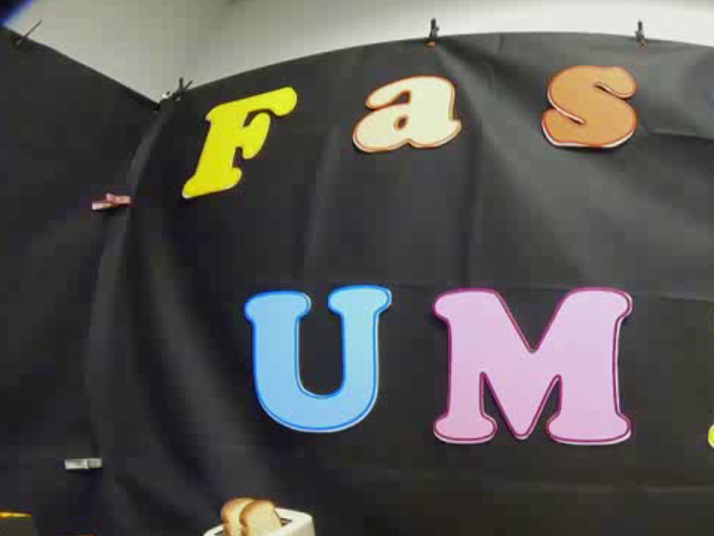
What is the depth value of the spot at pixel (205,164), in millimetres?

Looks like 1088 mm.

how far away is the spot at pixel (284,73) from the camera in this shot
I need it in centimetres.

Roughly 114.0 cm from the viewpoint.

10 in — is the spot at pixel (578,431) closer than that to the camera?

No.

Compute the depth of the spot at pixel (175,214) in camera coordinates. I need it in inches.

Looks like 41.8 in.

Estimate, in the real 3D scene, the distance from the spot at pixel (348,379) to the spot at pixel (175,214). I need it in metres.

It's about 0.602 m.

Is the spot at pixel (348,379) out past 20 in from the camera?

Yes.

